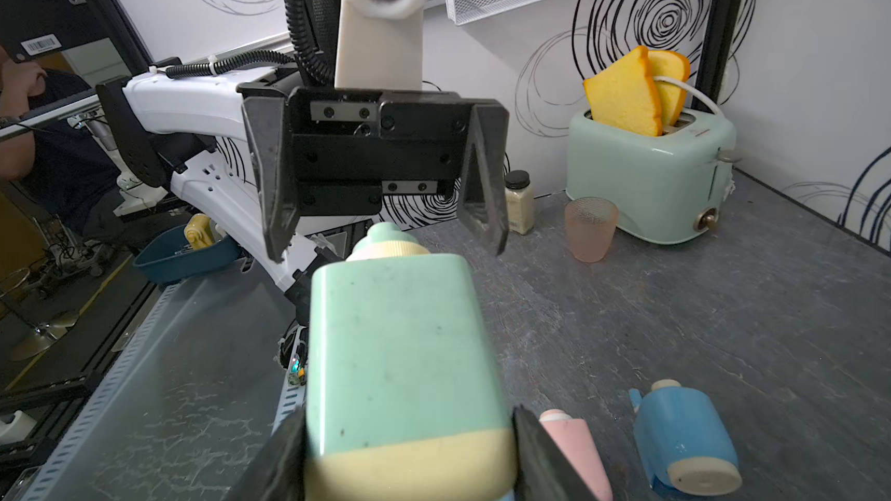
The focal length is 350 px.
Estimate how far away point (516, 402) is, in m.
0.426
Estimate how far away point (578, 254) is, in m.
0.570
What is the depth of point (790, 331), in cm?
41.0
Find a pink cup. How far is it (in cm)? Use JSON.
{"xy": [589, 226], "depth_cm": 52.5}
